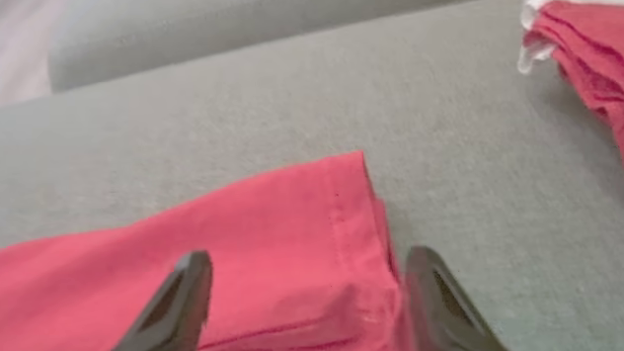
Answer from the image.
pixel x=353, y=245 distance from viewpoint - 17.9 cm.
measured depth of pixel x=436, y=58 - 30.4 cm.
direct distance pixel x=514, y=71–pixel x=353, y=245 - 16.0 cm.
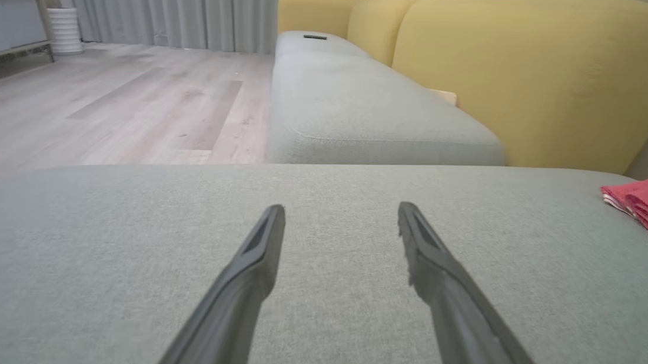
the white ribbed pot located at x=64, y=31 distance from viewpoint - 242.8 cm.
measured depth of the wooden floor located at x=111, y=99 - 165.7 cm.
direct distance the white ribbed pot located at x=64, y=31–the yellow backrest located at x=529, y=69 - 335.5 cm.
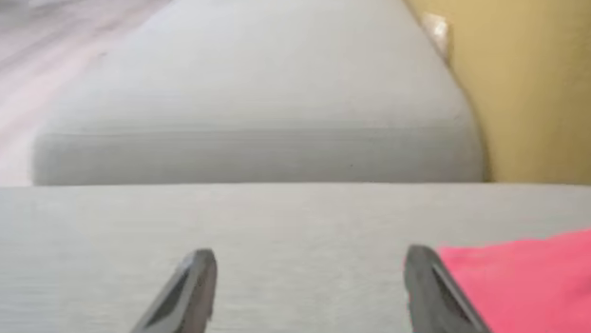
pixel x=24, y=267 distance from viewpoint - 26.9 cm.
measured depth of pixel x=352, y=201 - 33.4 cm.
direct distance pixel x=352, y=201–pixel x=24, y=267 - 21.3 cm.
